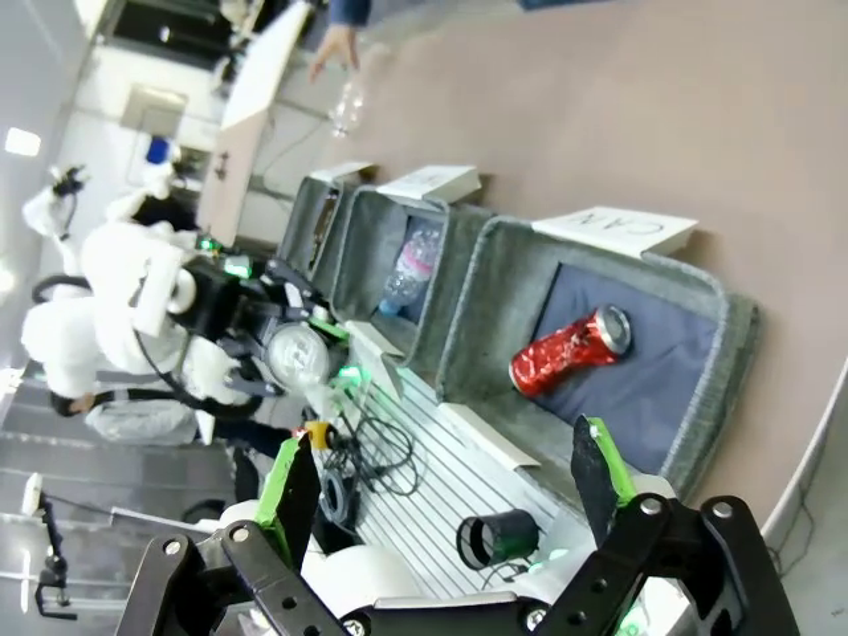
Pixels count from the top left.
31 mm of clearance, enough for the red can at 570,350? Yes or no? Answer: No
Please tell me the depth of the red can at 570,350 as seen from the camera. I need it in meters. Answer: 0.466 m
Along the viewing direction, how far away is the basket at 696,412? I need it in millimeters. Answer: 305 mm
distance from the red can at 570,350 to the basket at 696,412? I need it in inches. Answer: 6.8 in
